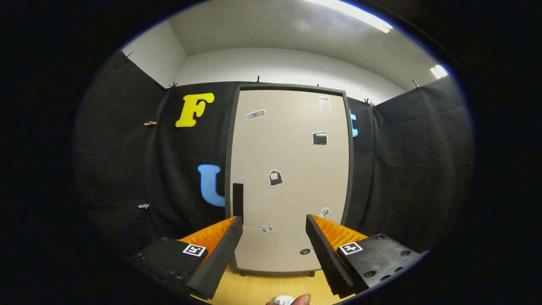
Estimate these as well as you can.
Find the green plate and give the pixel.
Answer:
Not in frame.
